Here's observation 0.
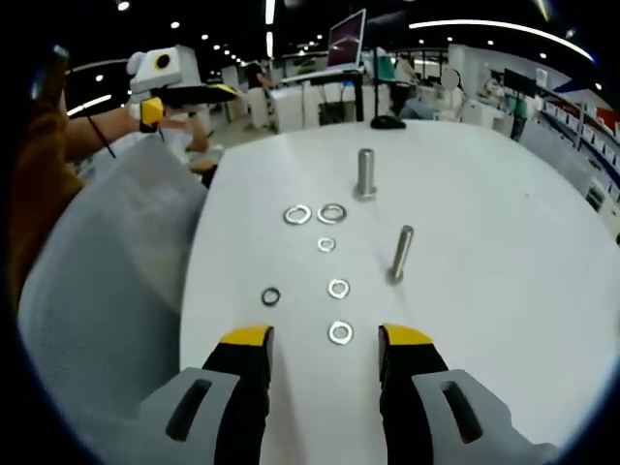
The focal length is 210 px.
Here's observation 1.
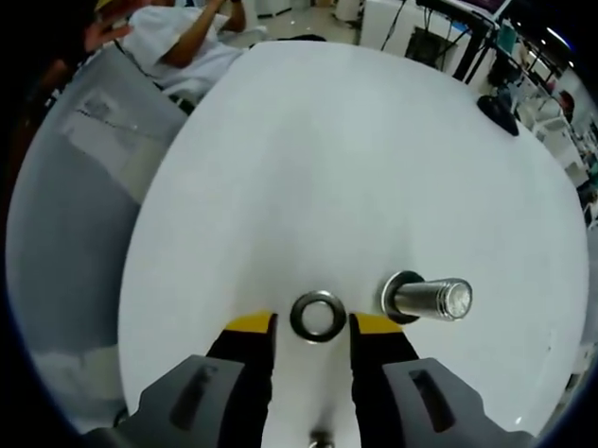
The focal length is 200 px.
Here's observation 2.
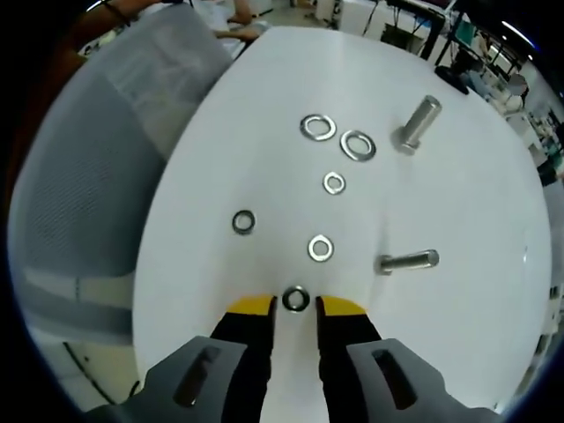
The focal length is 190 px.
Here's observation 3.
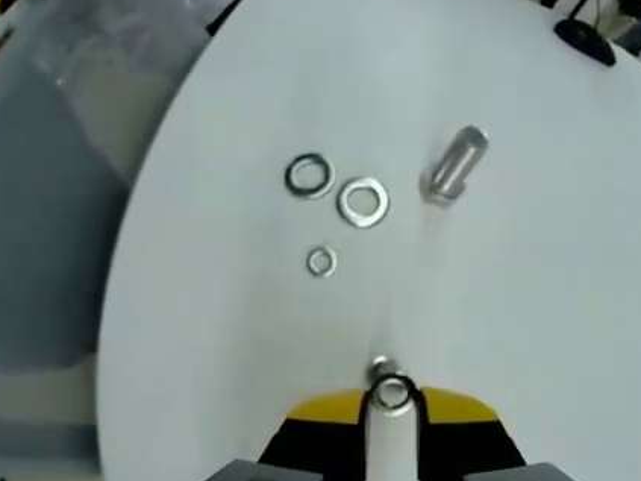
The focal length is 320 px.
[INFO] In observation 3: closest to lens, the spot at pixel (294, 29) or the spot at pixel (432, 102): the spot at pixel (432, 102)
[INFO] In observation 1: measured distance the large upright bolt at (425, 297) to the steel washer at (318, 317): 0.069m
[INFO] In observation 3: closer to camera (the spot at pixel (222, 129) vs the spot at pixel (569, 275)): the spot at pixel (569, 275)
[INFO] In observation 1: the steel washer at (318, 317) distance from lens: 0.119m
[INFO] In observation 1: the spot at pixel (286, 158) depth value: 0.159m
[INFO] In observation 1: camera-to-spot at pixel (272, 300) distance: 0.125m
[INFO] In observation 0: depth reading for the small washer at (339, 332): 0.145m
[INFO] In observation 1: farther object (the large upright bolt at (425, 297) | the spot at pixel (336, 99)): the spot at pixel (336, 99)
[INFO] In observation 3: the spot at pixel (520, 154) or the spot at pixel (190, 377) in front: the spot at pixel (190, 377)
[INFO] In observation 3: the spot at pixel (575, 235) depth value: 0.201m
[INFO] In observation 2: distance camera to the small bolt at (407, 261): 0.089m
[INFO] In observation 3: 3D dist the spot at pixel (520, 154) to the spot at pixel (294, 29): 0.250m
